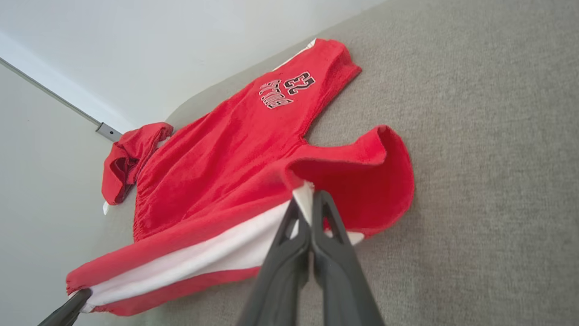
Input: Quick one: depth of the spot at (23, 172)? Tell me briefly.
Output: Roughly 103.0 cm from the viewpoint.
Input: Quick one: depth of the spot at (83, 215)? Tell me briefly.
Output: Roughly 110.1 cm from the viewpoint.
Input: Quick one: depth of the spot at (54, 20)? Tell me briefly.
Output: Roughly 80.6 cm from the viewpoint.
Input: Quick one: depth of the spot at (41, 100)? Tell me briefly.
Output: Roughly 111.6 cm from the viewpoint.
Input: Quick one: depth of the spot at (82, 175)? Tell me briefly.
Output: Roughly 114.8 cm from the viewpoint.
Input: Quick one: depth of the spot at (192, 67)? Tell me briefly.
Output: Roughly 84.5 cm from the viewpoint.
Input: Say the depth of the spot at (18, 39). Tell me briefly.
Output: Roughly 90.5 cm.
